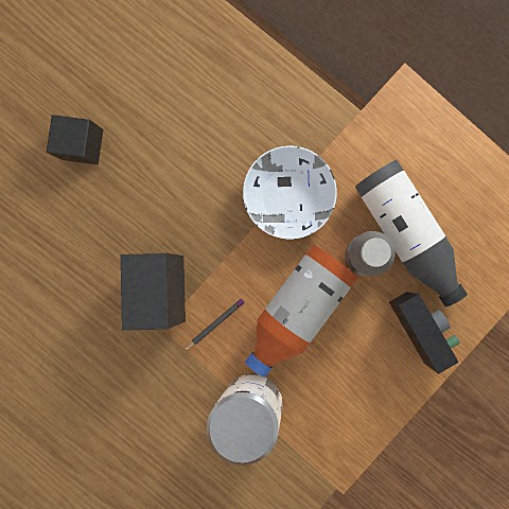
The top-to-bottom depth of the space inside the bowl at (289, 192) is 3.2 cm.
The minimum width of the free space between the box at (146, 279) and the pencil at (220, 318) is 2.2 cm.
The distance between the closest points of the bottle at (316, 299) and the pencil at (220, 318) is 3.2 cm.
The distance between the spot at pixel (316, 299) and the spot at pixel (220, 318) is 13.3 cm.
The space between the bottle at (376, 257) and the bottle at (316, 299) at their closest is 0.4 cm.
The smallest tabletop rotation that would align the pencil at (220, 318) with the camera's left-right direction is 40°.
